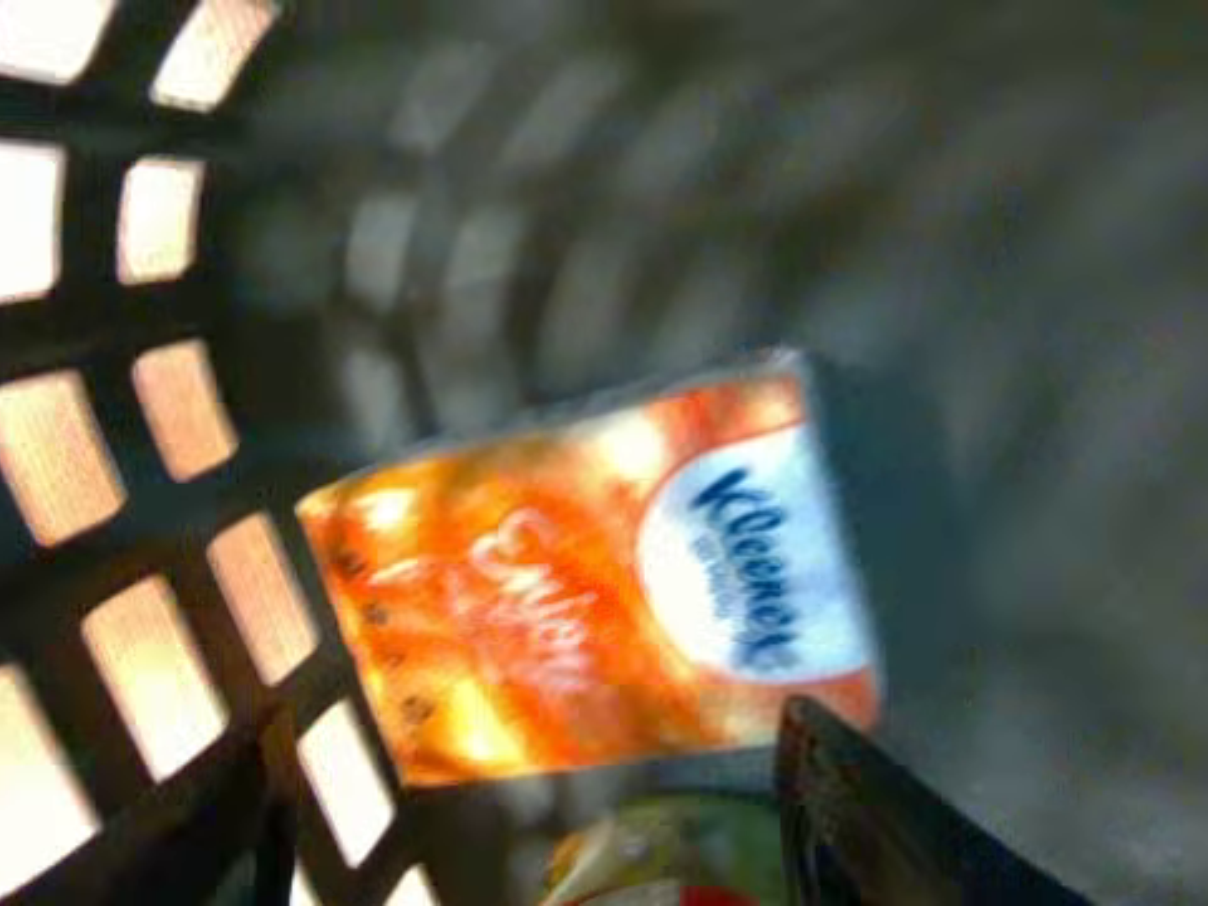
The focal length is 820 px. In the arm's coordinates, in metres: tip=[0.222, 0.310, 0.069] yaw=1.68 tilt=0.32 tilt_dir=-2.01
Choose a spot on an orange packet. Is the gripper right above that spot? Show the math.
Orange packet: at (680, 554)
Spot straight below the gripper: (581, 645)
Offset right in the image ≈ 0.013 m
Offset up in the image ≈ 0.016 m
Image right, in the arm's axes = (cos(yaw), sin(yaw)) = (cos(1.68), sin(1.68)) = (-0.109, 0.994)
Image up, in the arm's axes = (-sin(yaw), cos(yaw)) = (-0.994, -0.109)
Move = offset right × image right + offset up × image up = 0.013 × (-0.109, 0.994) + 0.016 × (-0.994, -0.109) = (-0.017, 0.011) m
Goal = tip + move = (0.222, 0.310) + (-0.017, 0.011) = (0.205, 0.321) m
Distance to move = √((-0.017)² + 0.011²) = 0.02025 m
Lined up (within 0.02 m)? 0.02025 ≥ 0.02, so no
